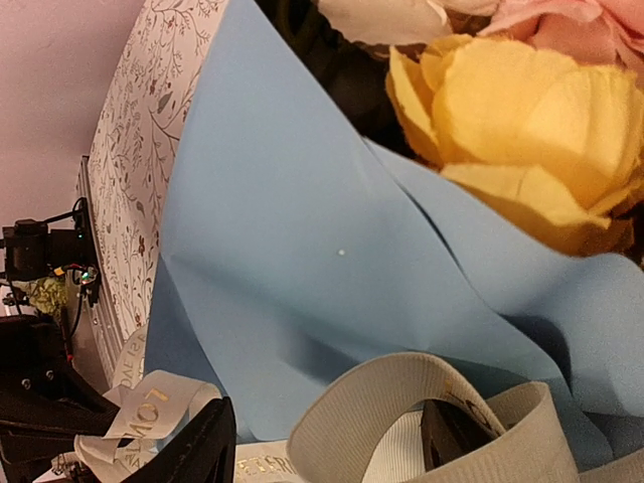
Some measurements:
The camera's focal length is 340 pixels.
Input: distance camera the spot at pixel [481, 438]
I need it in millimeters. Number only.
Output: 65
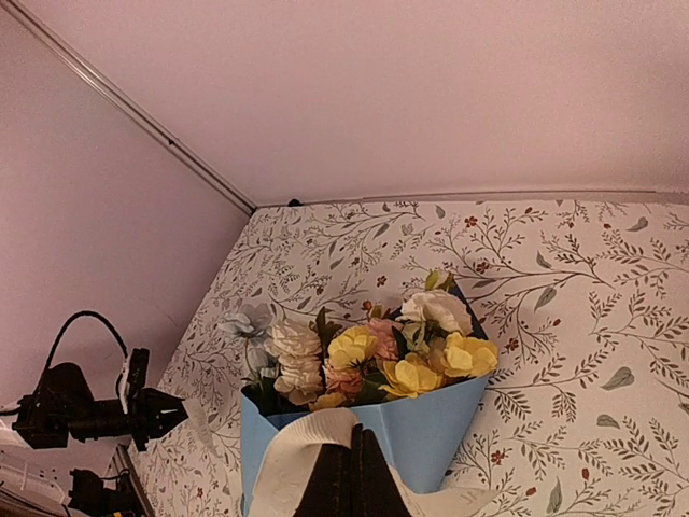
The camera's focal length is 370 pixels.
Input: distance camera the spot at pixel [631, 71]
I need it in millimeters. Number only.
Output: 228
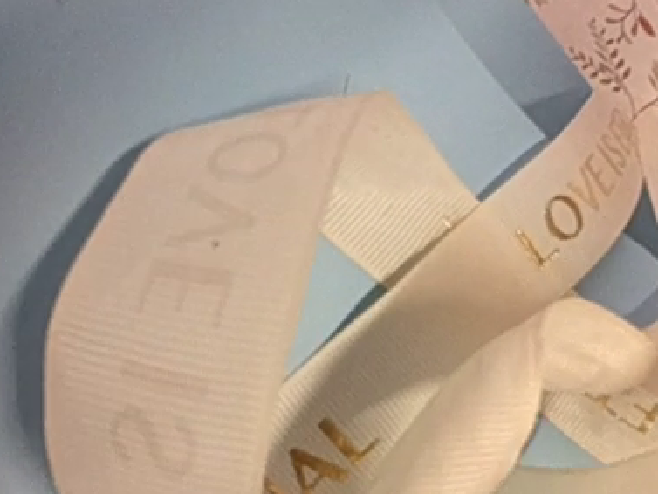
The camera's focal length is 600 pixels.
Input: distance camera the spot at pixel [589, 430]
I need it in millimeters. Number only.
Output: 103
